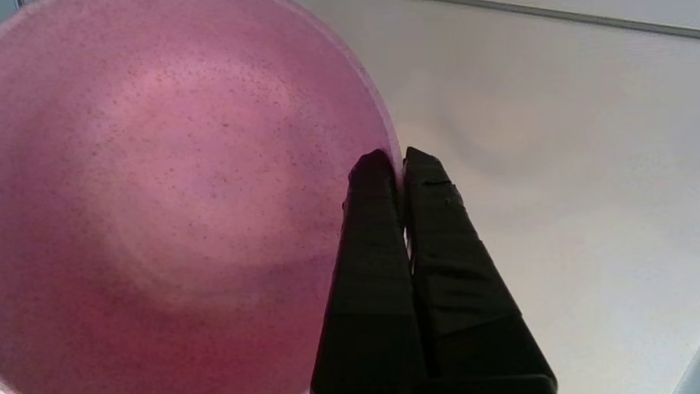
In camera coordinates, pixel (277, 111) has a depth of 0.157 meters.
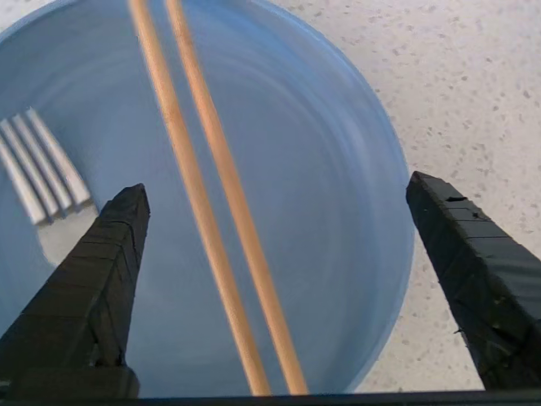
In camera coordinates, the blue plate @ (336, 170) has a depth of 0.177 meters.
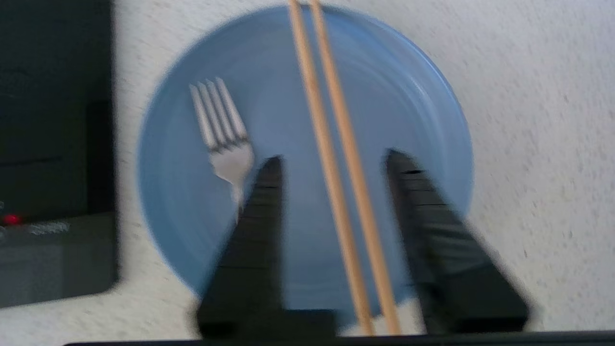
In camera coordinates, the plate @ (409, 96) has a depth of 0.212 meters.
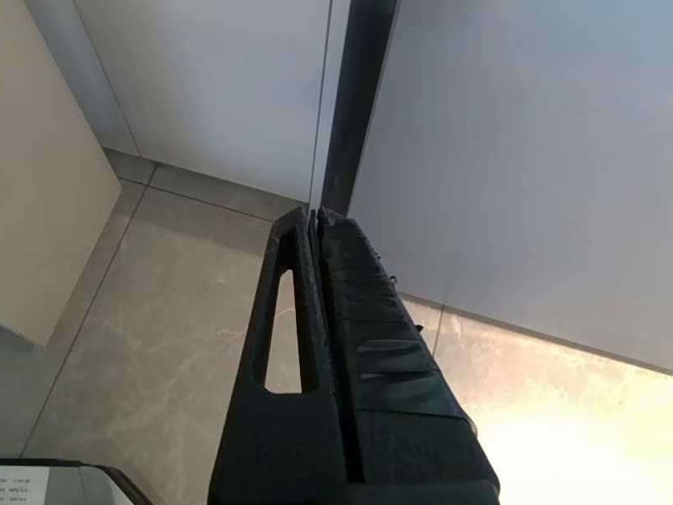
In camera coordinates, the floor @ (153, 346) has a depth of 0.873 meters.
